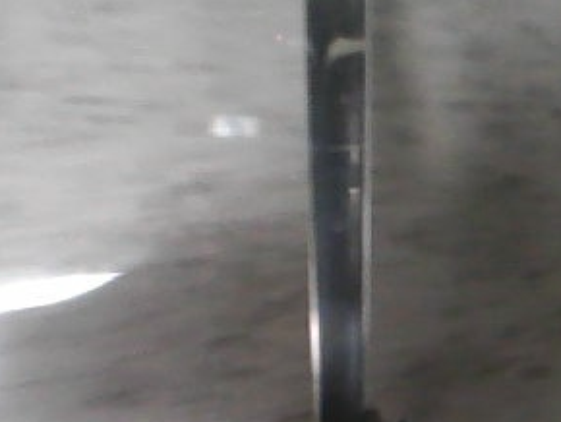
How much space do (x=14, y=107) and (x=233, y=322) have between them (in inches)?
1.57

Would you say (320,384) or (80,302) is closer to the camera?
(320,384)

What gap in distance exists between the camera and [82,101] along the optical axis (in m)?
0.125

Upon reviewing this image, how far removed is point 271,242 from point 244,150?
13mm

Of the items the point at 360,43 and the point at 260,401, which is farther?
the point at 260,401

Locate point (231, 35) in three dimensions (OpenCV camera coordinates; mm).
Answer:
(-6, -22, 123)

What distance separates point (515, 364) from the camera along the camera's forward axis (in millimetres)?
130

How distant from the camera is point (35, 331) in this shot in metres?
0.131

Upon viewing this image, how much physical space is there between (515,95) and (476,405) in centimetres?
4.3

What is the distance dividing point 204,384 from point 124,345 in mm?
12

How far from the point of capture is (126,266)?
0.129 m

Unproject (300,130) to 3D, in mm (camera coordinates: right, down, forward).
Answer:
(3, -10, 125)

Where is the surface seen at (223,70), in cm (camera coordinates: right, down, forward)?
(-0.7, -1.8, 12.4)

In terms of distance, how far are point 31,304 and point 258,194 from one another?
3.4 centimetres

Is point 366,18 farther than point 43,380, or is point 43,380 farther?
point 43,380

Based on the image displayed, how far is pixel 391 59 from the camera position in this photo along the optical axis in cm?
12.3

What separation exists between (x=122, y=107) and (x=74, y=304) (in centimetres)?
2.8

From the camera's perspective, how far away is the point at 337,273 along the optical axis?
102 millimetres

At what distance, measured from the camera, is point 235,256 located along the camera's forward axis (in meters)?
0.128

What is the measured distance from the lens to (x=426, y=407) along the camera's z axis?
0.430 feet

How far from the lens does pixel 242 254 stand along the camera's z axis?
0.128 metres
